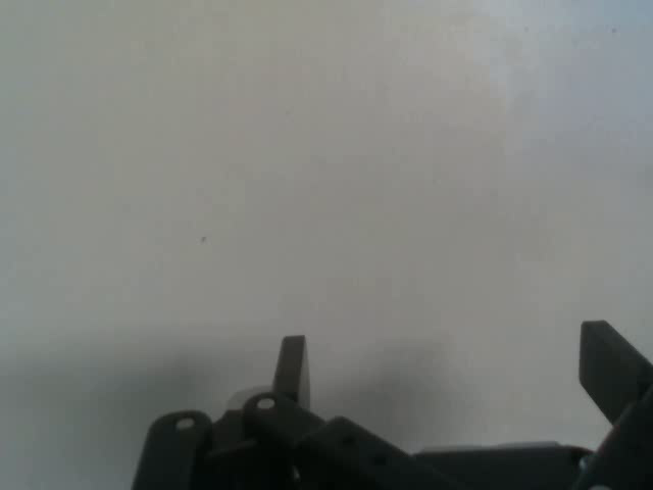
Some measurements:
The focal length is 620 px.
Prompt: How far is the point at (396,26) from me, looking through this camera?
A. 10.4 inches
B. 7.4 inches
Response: A

